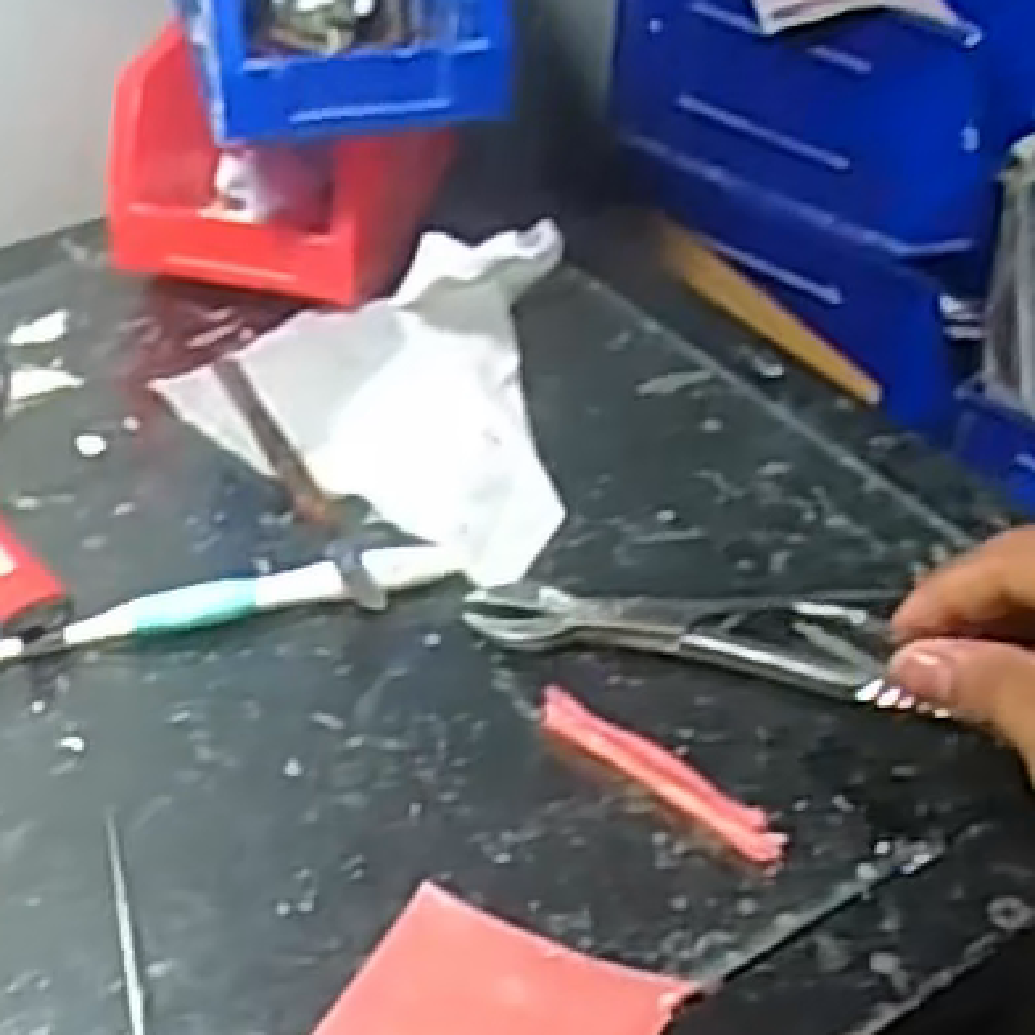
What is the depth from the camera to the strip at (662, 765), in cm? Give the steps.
Opposite edges: (542, 698), (783, 854)
Physical size across the line of sight: about 8.5 cm
Apparent size = sqrt((783 - 542)^2 + (854 - 698)^2) = 287 px
Focal length: about 1640 px
Distance from the camera = focal length * physical size / apparent size = 1640 * 8.5 / 287 = 48.6 cm
